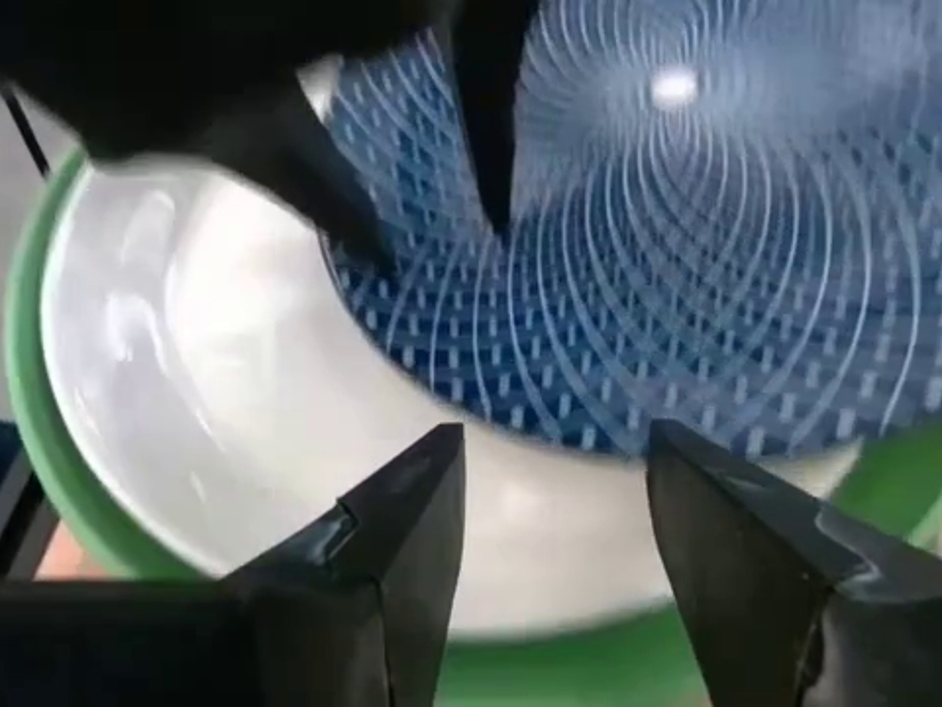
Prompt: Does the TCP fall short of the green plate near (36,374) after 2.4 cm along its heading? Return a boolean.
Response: true

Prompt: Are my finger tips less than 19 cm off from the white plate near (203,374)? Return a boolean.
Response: true

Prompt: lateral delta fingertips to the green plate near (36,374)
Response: 130 mm left

